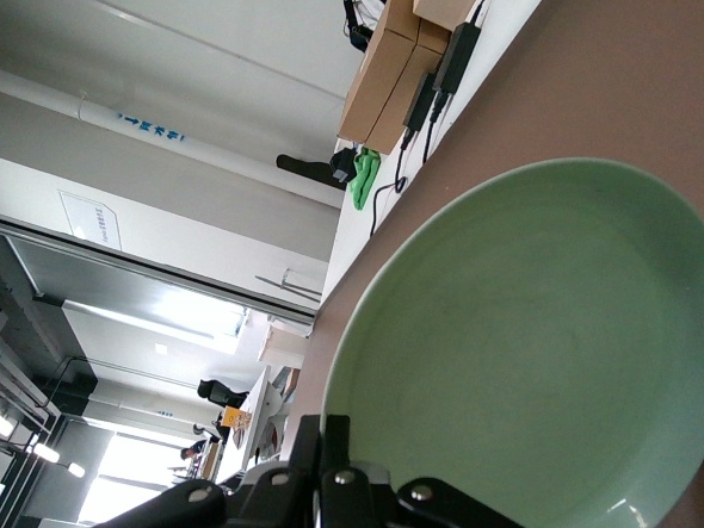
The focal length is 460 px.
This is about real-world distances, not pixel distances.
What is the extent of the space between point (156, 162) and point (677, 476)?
340.9 centimetres

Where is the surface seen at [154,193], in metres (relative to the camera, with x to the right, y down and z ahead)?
(-1.316, -0.468, 3.075)

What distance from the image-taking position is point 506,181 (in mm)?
149

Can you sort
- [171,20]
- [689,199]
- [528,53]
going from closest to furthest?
[689,199], [528,53], [171,20]

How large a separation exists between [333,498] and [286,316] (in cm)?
123.9

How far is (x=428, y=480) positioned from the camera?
112mm

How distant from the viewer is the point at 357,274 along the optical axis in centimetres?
100.7

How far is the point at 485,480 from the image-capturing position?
7.37 inches

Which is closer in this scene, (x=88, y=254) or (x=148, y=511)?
(x=148, y=511)

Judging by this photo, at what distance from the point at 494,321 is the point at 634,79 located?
0.836ft

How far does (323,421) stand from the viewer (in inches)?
5.96

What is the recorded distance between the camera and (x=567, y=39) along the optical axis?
1.417 feet

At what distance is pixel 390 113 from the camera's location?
3.416 feet

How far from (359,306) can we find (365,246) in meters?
0.865

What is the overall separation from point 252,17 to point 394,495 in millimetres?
2936

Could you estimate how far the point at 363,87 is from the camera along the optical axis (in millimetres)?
1002

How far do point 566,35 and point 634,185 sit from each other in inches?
14.35

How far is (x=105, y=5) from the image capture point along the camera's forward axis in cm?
265.6

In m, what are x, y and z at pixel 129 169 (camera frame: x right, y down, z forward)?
(-1.487, -0.629, 3.080)

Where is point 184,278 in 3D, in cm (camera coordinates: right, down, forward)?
(-49.0, 4.2, 134.8)

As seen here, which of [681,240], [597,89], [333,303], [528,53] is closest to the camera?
[681,240]

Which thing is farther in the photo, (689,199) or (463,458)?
(689,199)
